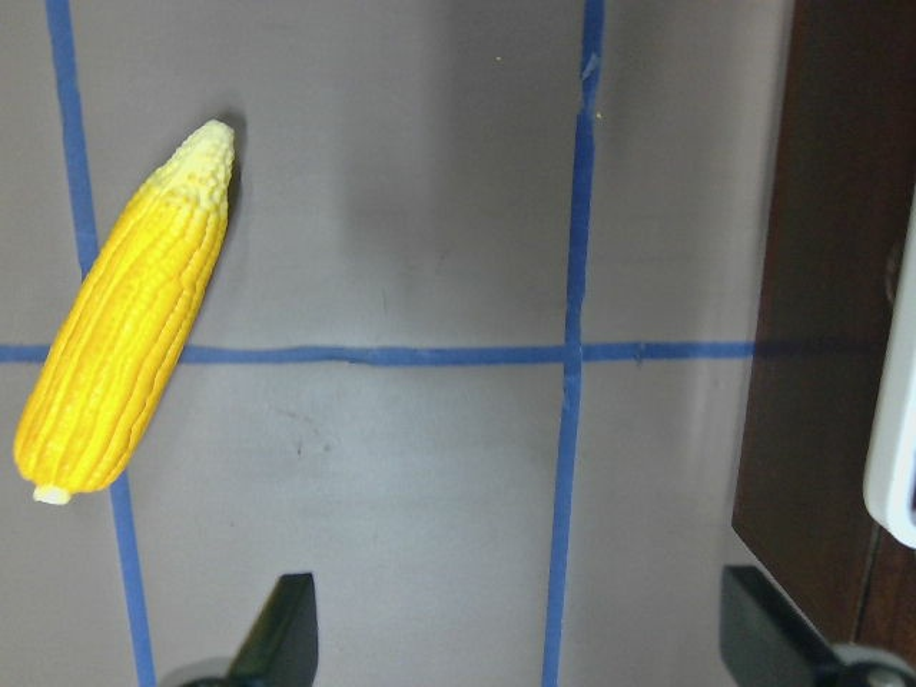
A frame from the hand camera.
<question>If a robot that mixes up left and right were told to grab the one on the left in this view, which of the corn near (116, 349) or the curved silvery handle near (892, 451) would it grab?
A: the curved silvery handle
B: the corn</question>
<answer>A</answer>
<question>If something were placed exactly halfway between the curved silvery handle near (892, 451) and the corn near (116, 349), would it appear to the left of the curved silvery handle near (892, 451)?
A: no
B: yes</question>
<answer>B</answer>
